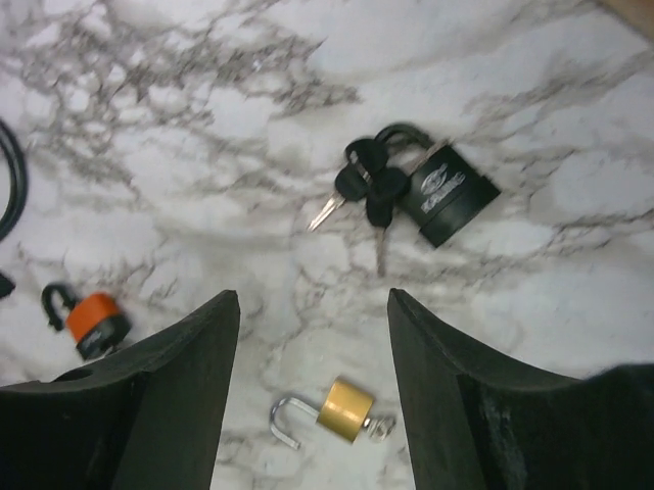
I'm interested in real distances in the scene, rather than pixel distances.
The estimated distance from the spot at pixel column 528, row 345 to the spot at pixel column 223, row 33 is 33.2 cm.
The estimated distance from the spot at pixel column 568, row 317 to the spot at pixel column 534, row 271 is 3.7 cm.
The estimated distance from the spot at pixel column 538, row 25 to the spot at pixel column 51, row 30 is 41.0 cm.
